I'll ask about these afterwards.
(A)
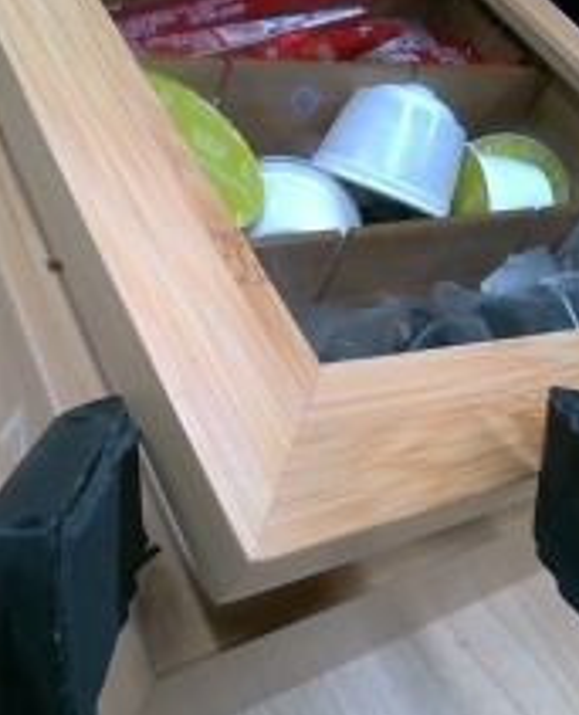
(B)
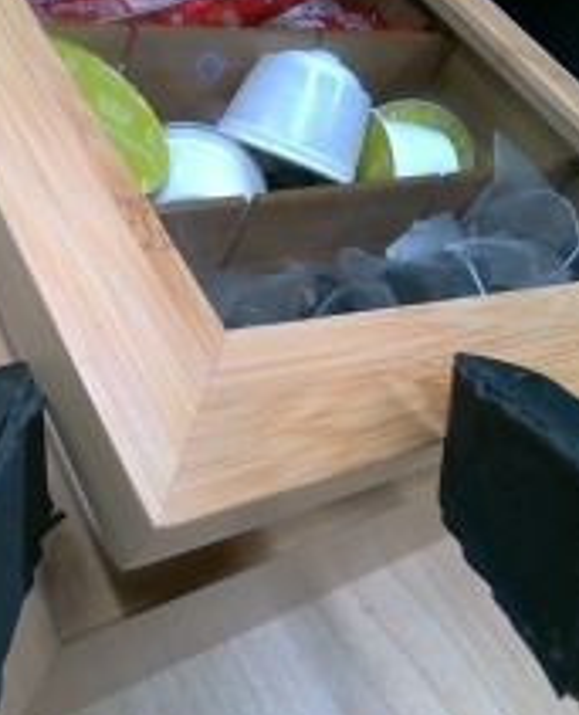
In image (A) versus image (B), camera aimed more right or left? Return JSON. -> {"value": "left"}
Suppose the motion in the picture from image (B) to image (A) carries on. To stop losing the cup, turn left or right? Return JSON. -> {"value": "right"}
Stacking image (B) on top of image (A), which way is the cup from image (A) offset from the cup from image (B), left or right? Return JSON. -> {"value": "right"}
